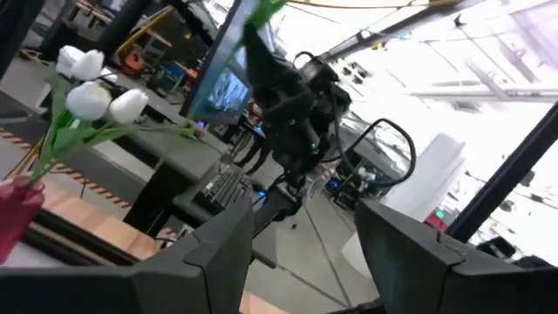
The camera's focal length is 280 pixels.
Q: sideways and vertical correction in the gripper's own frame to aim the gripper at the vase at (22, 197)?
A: left 357 millimetres; down 119 millimetres
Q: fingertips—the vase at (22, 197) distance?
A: 444 millimetres
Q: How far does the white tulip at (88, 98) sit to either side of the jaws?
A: left 211 millimetres
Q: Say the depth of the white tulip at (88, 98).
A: 290 millimetres
